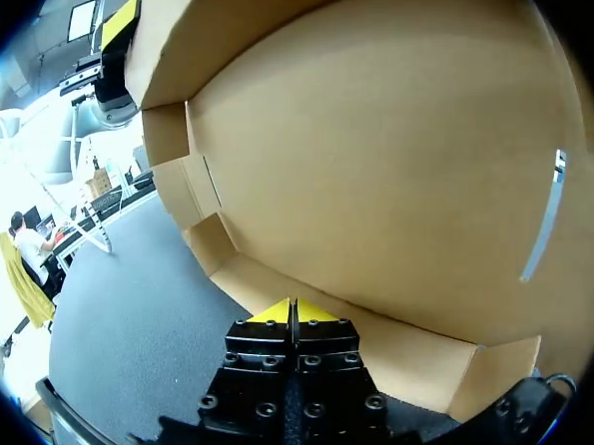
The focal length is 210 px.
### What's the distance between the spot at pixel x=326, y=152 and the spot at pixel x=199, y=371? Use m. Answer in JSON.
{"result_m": 0.129}

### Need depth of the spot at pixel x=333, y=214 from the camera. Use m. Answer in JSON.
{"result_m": 0.094}

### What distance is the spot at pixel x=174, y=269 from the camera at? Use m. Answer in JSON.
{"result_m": 0.177}

